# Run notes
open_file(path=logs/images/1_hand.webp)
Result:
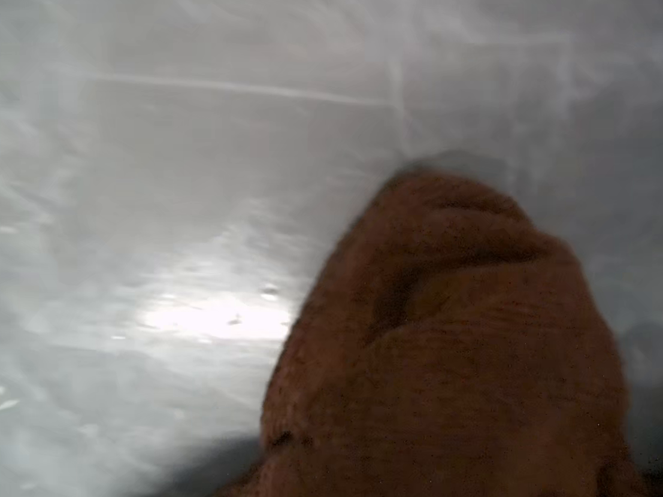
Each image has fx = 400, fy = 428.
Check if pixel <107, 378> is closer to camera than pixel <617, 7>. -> No.
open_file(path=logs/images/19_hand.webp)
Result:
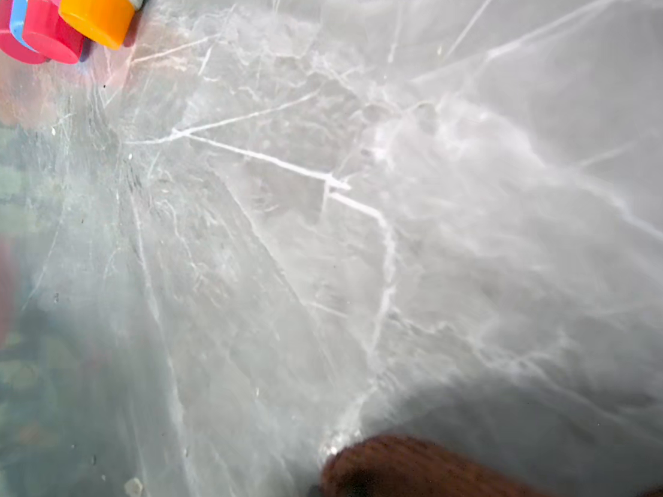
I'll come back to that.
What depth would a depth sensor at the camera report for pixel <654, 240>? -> About 0.074 m.
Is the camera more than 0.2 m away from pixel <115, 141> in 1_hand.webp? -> No.
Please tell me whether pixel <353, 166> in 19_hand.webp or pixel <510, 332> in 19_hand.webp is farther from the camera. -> Pixel <353, 166> in 19_hand.webp sits farther back.
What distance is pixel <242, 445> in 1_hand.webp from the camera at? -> It's 0.111 m away.
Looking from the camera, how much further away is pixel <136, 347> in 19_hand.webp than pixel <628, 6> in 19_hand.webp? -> Roughly 0.082 m farther from the camera.
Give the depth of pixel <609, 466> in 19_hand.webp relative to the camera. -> Its depth is about 0.071 m.
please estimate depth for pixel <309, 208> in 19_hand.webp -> Around 0.122 m.
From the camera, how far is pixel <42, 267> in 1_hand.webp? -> 0.103 m or so.
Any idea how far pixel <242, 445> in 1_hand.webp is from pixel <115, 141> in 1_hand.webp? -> Somewhere around 0.081 m.
